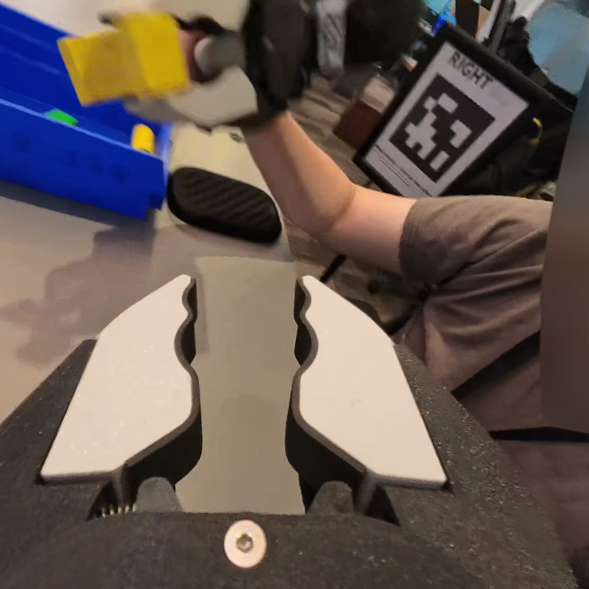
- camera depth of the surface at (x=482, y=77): 70 centimetres
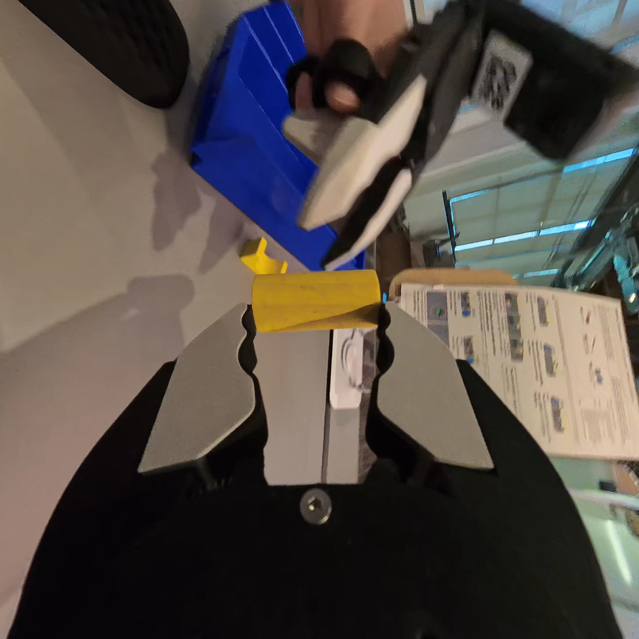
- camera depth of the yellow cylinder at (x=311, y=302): 13 centimetres
